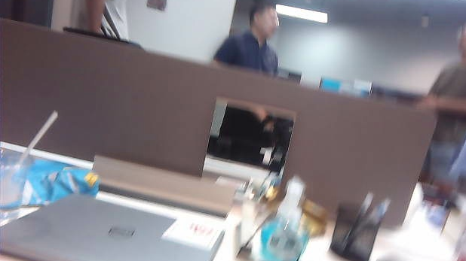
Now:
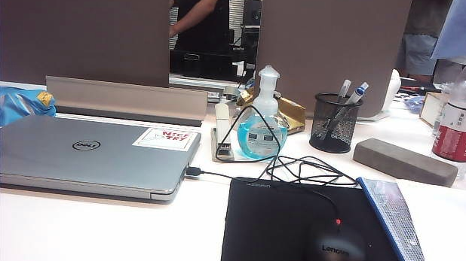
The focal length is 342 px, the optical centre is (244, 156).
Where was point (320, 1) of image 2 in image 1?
[348, 119]
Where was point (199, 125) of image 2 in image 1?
[224, 216]
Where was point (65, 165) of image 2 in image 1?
[100, 251]
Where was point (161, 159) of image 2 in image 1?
[187, 254]
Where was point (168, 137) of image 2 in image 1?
[195, 229]
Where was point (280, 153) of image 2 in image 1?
[300, 259]
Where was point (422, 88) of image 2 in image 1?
[445, 201]
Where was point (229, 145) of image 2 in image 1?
[251, 245]
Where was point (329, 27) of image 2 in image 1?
[354, 142]
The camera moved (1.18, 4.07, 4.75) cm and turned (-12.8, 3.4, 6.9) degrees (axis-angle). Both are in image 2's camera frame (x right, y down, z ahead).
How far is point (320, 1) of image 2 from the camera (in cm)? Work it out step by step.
In image 1: (348, 119)
Lens distortion: small
Corrected for the turn = (348, 119) rotated by (12.8, -3.4, -6.9) degrees = (321, 28)
Parallax in y = 28 - 1 = 27 px
Pixels from centre = 28 - 156 = -128 px
Depth = (focal length · move down - pixels from centre · move ahead) / parallax = (342 · 4.07 - (-128) · 4.75) / 27 = (1391.94 - (-608)) / 27 = 1999.94 / 27 = 74.1 cm
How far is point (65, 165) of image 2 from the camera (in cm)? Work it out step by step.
In image 1: (100, 251)
Lens distortion: small
Corrected for the turn = (100, 251) rotated by (12.8, -3.4, -6.9) degrees = (90, 191)
Parallax in y = 191 - 165 = 26 px
Pixels from centre = 191 - 156 = 35 px
Depth = (focal length · move down - pixels from centre · move ahead) / parallax = (342 · 4.07 - 35 · 4.75) / 26 = (1391.94 - 166.25) / 26 = 1225.69 / 26 = 47.1 cm
